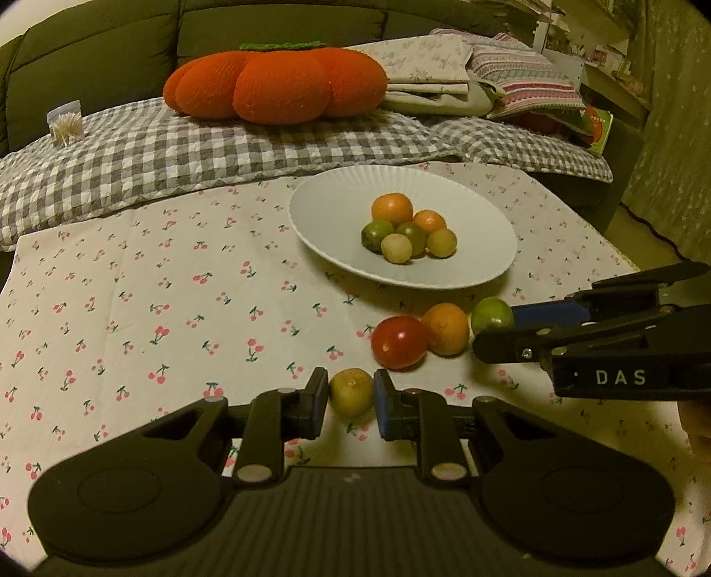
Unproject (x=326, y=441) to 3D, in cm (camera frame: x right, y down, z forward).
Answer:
(-1.4, 8.1, 17.6)

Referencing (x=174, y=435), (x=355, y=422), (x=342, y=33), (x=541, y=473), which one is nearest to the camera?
(x=541, y=473)

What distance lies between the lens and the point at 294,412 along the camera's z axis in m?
0.103

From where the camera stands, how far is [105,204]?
0.311m

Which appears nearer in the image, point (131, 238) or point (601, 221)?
point (131, 238)

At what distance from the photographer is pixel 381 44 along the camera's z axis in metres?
0.630

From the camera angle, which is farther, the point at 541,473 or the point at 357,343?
the point at 357,343

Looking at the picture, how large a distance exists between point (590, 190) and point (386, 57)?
0.622 metres

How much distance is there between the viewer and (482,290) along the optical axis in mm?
280

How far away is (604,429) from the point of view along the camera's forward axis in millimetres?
181

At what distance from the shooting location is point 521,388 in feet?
0.684

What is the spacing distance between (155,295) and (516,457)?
27.4 cm

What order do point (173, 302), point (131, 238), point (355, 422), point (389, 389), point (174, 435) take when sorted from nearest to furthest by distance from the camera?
point (174, 435) < point (389, 389) < point (355, 422) < point (173, 302) < point (131, 238)

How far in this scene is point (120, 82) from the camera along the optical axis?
552mm

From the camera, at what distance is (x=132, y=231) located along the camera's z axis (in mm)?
303

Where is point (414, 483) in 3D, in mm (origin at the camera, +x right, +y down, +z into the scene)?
(13, 37, 58)

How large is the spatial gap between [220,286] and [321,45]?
44.1 centimetres

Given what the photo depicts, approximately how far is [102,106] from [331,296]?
2.793 feet

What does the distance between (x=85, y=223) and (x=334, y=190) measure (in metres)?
0.311

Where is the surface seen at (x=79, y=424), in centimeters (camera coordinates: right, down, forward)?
(-18.1, 8.4, 15.3)

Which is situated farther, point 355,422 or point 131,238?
point 131,238

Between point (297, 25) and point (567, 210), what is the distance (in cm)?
79.8

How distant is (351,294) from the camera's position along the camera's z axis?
0.849 ft
